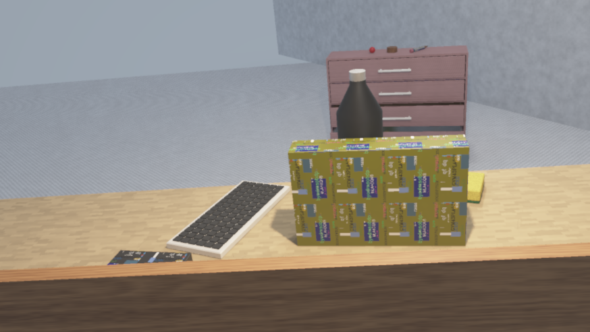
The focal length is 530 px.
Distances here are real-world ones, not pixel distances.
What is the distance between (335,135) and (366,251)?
5.958ft

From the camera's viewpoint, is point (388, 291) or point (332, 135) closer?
point (388, 291)

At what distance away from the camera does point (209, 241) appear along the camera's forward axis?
41.05 inches

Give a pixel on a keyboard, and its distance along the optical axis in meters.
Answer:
[228, 219], 1.114 meters

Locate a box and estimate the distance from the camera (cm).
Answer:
(380, 191), 95.0 cm

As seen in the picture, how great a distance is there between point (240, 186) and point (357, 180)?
39.6cm

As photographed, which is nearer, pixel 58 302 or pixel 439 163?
pixel 58 302

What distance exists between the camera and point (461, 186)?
0.923 m

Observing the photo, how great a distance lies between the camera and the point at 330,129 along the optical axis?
2.879 meters

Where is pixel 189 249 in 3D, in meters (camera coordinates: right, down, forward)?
(-0.207, 0.165, 1.036)

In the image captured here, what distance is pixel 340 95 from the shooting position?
277.5 cm

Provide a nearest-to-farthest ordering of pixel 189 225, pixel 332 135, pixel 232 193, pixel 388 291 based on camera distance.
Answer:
pixel 388 291
pixel 189 225
pixel 232 193
pixel 332 135

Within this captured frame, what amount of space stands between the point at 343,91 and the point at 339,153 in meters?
1.875

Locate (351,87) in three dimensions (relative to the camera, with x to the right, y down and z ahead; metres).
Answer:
(0.106, -0.145, 0.979)

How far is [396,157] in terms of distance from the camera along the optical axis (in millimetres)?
920

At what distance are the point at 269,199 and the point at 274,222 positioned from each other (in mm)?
77

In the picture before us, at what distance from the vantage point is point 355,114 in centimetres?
97.1

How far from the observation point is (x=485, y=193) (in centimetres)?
114.7

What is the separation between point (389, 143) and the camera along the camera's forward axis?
93.8 centimetres
